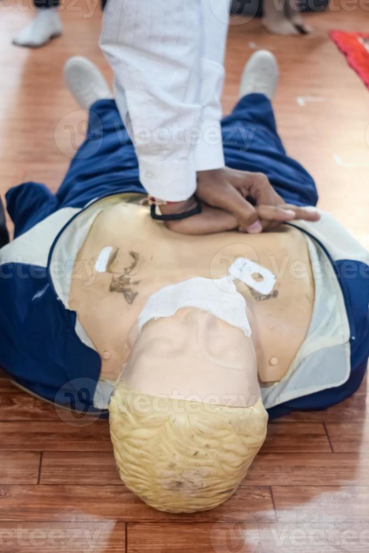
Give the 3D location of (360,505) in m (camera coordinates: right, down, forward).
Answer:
(0.33, 0.43, 1.29)

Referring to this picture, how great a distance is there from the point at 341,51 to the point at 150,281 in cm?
229

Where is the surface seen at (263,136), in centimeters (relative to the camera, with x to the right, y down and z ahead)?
(22, -39, 189)

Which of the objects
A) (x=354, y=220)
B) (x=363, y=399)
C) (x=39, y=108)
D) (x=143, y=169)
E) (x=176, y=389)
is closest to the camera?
(x=176, y=389)

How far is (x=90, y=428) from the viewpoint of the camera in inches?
55.6

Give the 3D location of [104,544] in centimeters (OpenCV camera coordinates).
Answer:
(-14, 47, 120)

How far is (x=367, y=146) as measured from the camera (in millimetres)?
2443

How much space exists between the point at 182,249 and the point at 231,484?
1.58 ft

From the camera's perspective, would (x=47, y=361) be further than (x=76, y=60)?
No

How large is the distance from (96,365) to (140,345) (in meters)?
0.29

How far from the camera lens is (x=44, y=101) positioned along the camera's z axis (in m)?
2.59

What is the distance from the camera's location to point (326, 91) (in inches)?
111

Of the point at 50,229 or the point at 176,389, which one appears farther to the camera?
the point at 50,229

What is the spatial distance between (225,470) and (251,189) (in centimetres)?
65

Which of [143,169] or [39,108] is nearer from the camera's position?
[143,169]

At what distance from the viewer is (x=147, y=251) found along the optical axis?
1356 mm

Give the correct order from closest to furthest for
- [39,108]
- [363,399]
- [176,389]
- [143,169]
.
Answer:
1. [176,389]
2. [143,169]
3. [363,399]
4. [39,108]

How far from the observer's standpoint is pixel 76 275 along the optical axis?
1.38 metres

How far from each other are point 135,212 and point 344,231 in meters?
0.47

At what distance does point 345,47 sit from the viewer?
3.20m

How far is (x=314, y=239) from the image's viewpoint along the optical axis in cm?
146

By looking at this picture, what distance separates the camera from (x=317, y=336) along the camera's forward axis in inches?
52.9

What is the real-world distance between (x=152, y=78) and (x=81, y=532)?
0.80 metres
